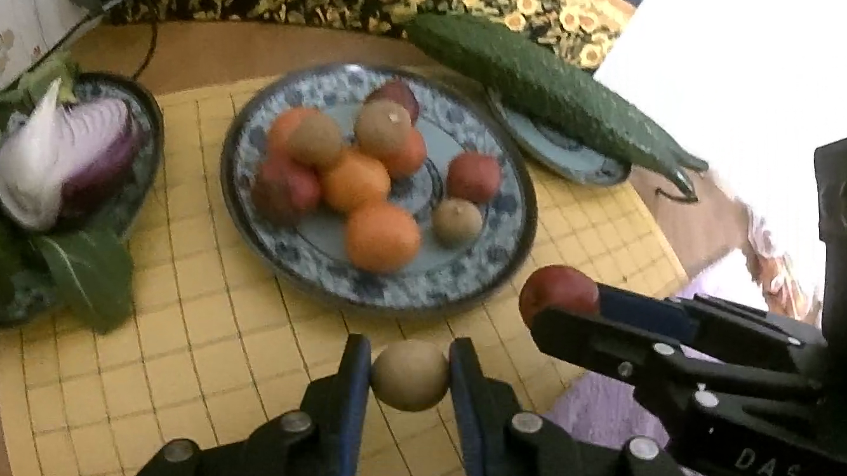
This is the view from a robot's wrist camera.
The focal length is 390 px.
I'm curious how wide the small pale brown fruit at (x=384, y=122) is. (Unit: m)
0.024 m

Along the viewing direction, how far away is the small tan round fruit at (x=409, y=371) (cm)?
10.9 cm

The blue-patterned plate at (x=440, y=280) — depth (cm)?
18.7 cm

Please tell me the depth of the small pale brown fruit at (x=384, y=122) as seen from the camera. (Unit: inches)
6.4 in

